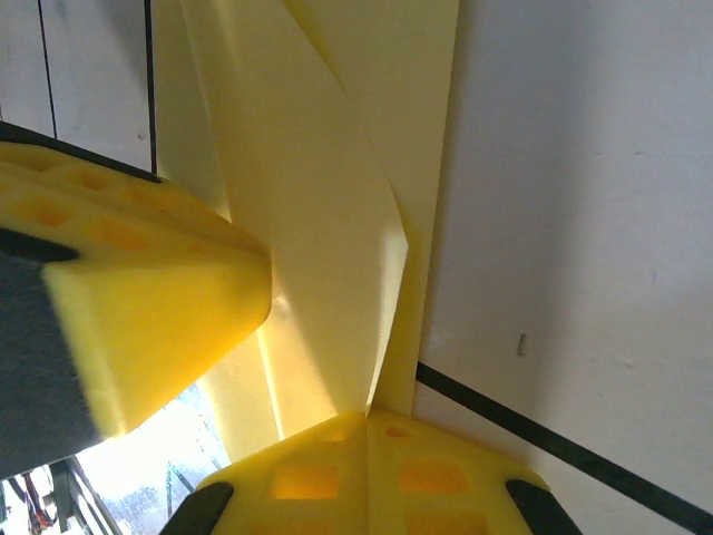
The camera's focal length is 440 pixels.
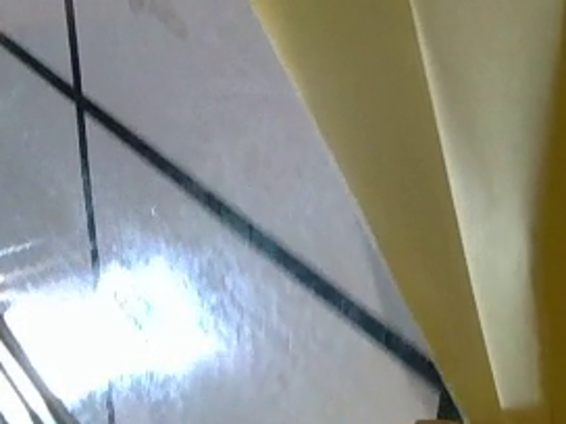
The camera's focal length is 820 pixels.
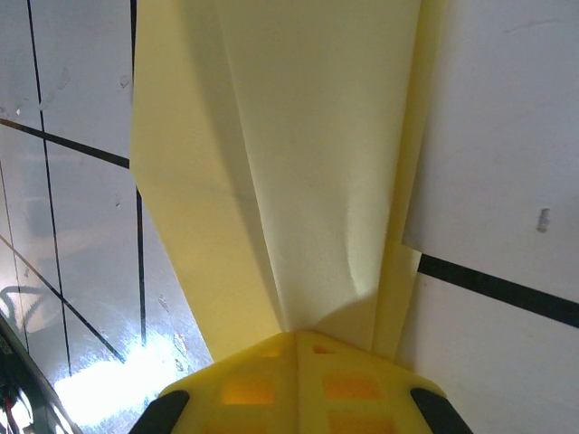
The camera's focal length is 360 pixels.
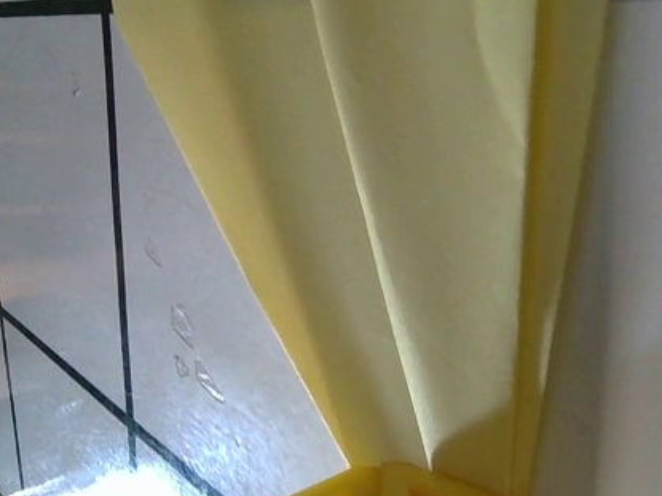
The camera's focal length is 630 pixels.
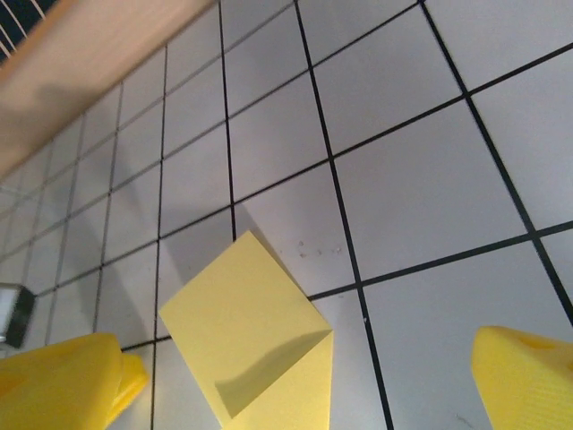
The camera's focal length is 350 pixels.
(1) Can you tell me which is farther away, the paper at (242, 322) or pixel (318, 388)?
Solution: the paper at (242, 322)
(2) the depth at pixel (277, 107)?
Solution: 32.4 cm
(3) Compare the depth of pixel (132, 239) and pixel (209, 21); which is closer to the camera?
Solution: pixel (132, 239)
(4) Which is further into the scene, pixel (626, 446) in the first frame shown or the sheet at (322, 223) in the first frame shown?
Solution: the sheet at (322, 223) in the first frame shown
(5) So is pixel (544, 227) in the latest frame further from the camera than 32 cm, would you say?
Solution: no
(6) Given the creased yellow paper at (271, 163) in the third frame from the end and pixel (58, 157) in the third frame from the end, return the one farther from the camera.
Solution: pixel (58, 157) in the third frame from the end
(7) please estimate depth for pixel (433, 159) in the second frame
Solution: 8.3 cm
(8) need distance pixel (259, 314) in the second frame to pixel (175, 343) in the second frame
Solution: 3.5 cm
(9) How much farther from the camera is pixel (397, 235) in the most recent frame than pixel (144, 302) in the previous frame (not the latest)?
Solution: 7.9 cm
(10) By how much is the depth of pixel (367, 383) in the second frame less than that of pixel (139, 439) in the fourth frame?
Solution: 5.5 cm
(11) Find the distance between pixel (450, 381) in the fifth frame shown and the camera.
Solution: 18.4 cm
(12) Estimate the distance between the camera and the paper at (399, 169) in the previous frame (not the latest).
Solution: 7.9 cm
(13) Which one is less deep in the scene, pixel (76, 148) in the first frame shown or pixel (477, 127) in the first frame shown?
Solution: pixel (477, 127) in the first frame shown
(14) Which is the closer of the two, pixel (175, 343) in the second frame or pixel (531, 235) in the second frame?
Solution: pixel (531, 235) in the second frame
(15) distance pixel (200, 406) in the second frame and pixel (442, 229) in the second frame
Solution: 8.1 cm
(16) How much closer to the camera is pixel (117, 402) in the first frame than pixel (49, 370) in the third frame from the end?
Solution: 20.1 cm
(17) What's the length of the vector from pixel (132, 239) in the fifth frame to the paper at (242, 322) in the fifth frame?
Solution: 19.0 cm
